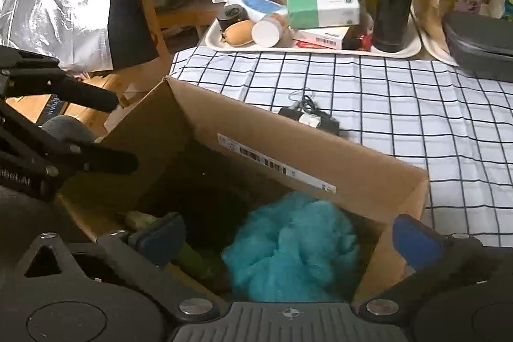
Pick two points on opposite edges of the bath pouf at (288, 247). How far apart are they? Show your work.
Real size ≈ 11.5 cm
Endpoints: (226, 247), (360, 247)
Apparent size = 360 - 226 = 134 px
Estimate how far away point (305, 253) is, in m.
0.240
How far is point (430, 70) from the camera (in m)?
0.538
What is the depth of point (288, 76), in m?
0.543
